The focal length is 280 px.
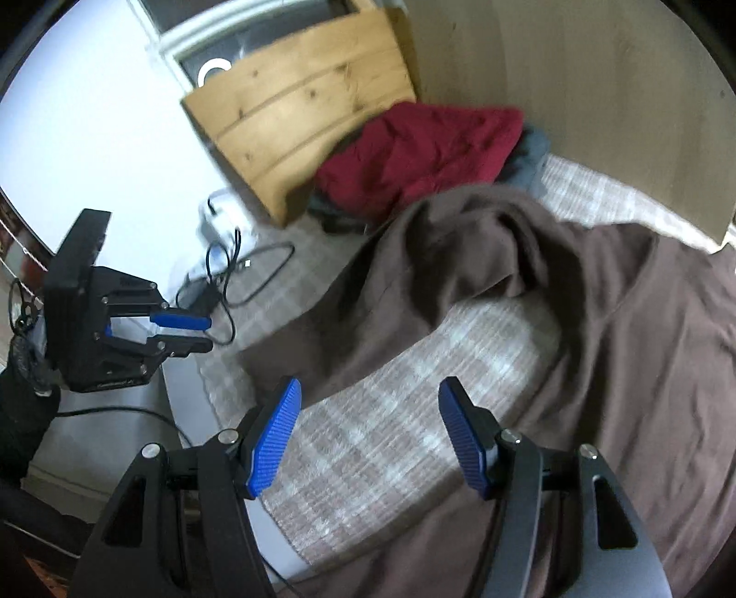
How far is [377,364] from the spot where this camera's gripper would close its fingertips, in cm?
11.8

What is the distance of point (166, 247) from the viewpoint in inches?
15.28

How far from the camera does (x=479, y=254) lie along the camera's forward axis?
20.2 centimetres

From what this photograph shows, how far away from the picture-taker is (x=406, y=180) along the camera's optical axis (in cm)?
28.6

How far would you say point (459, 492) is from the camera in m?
0.162

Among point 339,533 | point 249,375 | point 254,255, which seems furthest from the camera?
point 254,255

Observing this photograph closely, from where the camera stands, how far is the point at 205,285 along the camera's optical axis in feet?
1.305

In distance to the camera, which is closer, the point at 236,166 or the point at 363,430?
the point at 363,430

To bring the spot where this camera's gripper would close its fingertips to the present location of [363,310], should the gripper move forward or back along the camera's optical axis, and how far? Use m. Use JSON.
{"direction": "forward", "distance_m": 0.108}

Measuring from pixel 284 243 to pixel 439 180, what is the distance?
24.5 centimetres

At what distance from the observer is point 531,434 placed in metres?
0.171

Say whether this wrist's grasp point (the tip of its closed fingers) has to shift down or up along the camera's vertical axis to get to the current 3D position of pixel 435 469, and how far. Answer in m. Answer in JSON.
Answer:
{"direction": "down", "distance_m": 0.091}

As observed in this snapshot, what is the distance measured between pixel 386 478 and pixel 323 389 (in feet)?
0.320

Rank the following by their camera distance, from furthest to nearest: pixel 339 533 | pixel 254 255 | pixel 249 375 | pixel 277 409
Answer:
pixel 254 255 > pixel 249 375 > pixel 339 533 > pixel 277 409

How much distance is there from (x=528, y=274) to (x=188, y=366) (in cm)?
43.8

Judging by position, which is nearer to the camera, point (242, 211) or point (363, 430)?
point (363, 430)

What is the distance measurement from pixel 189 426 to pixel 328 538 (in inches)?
8.99

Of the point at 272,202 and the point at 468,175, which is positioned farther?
the point at 272,202

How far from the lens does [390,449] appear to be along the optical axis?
215 millimetres

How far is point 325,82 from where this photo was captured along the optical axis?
1.114 feet

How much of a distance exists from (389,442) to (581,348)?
177 mm

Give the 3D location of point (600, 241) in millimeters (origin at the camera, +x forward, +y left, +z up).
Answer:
(210, -236, 67)

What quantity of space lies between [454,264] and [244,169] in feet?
1.122

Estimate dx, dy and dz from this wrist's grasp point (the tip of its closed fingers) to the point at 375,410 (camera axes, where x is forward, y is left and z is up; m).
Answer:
(0.109, -0.005, -0.055)

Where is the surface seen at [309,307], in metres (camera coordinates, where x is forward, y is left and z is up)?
(0.309, 0.064, -0.001)

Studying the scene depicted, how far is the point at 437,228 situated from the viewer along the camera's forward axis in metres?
0.216

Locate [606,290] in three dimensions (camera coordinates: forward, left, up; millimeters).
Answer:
(185, -211, 14)
